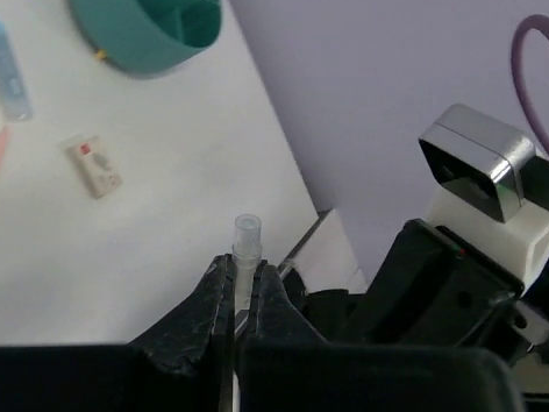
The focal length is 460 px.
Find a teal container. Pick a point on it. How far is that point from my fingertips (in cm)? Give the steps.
Where the fingertips would meet: at (246, 271), depth ≈ 14.9 cm
Teal container: at (147, 19), depth ≈ 42.2 cm
Ahead = object depth - fingertip depth = 42.2 - 14.9 = 27.3 cm
Right of the fingertips ≈ -10.4 cm
Down from the fingertips ≈ -20.4 cm
Distance = √(ahead² + right² + down²) = √(27.3² + (-10.4)² + (-20.4)²) = 35.6 cm
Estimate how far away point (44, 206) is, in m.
0.408
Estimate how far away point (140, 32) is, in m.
0.436
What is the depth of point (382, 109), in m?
0.722
